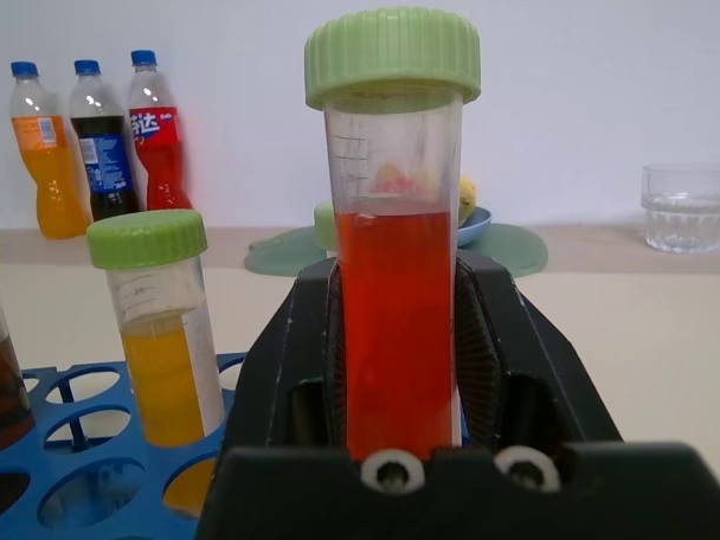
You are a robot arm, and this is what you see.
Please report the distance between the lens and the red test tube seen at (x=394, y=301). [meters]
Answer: 0.087 meters
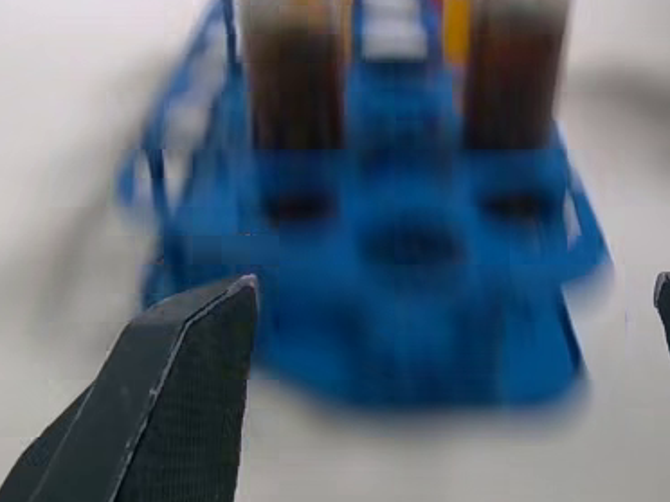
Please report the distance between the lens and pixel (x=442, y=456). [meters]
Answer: 0.180 meters
